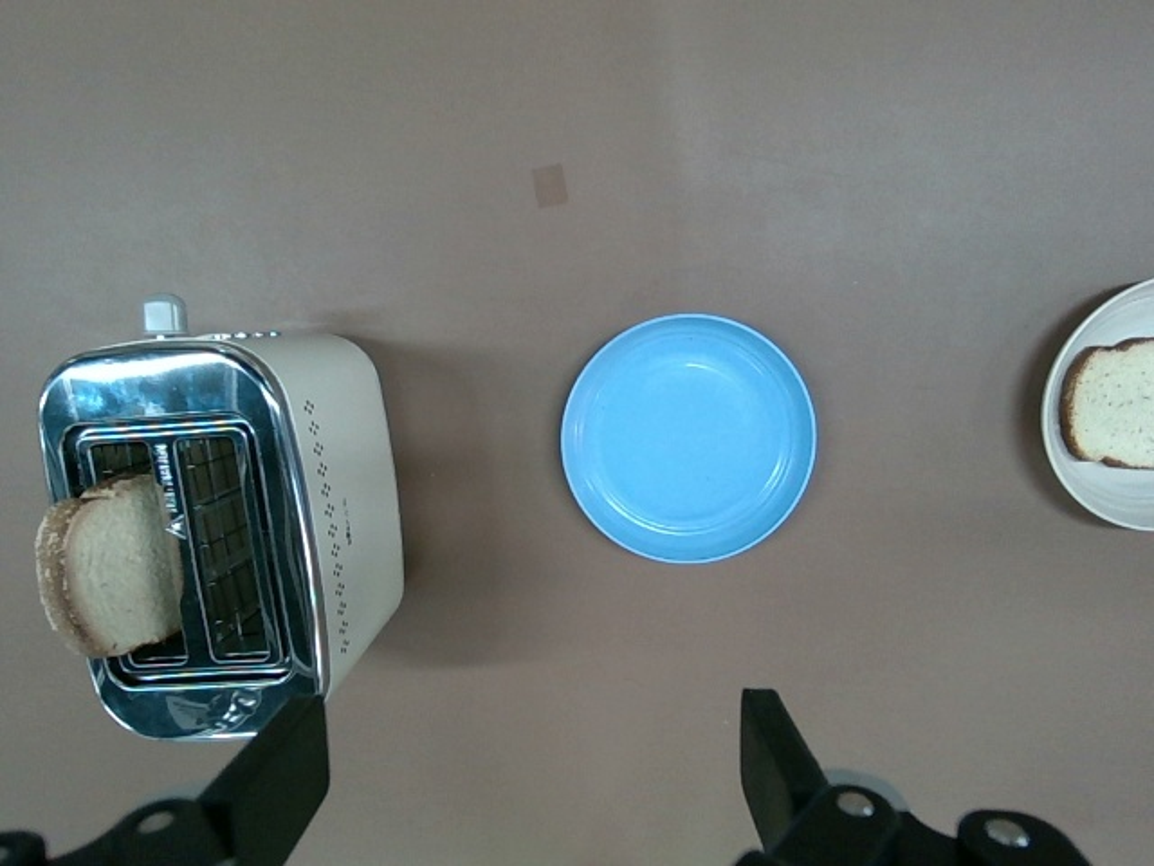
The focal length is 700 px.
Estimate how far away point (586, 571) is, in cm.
59.1
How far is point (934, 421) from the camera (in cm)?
55.7
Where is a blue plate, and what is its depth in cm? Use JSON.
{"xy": [687, 424], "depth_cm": 55.7}
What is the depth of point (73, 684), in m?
0.63
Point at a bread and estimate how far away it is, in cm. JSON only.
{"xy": [110, 572], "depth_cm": 39.1}
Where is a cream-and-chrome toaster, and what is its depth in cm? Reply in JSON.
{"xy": [258, 428], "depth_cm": 39.6}
